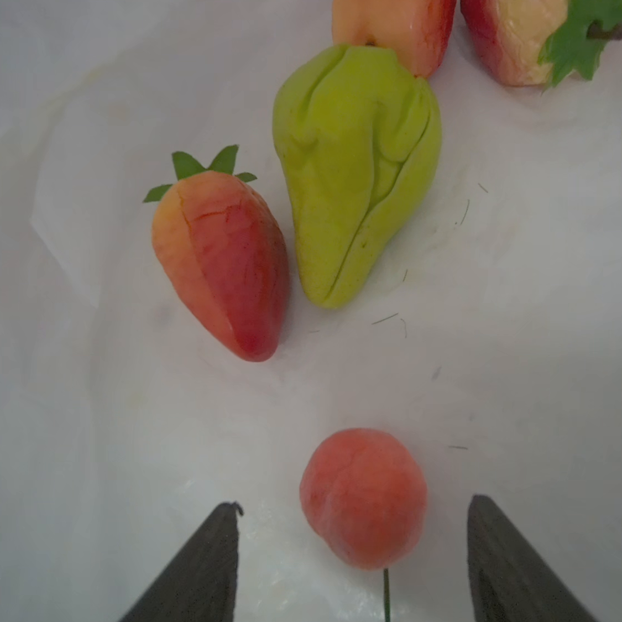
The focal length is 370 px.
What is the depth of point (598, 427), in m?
0.127
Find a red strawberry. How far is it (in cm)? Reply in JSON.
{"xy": [225, 266], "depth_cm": 13.4}
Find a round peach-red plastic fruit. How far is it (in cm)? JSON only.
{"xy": [364, 498], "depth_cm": 11.4}
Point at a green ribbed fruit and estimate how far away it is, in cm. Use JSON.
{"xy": [354, 173], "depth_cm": 13.1}
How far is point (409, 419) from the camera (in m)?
0.146
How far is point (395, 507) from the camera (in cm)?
11.4
